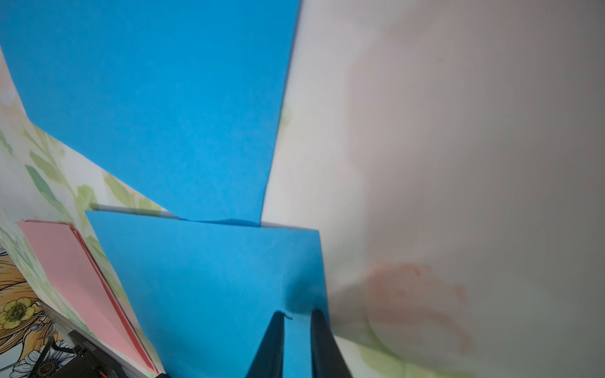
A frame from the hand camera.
The forward offset of the pink paper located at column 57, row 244 from the gripper's fingertips along the gripper's axis is 125 mm.
Relative to my fingers, the pink paper is on my left.
Centering the tool tip on the half-hidden bright blue paper sheet located at column 209, row 278 calls for a sideways translation of 53 mm left.
For the fingertips to be even with the half-hidden bright blue paper sheet located at column 209, row 278, the arm must advance 27 mm.
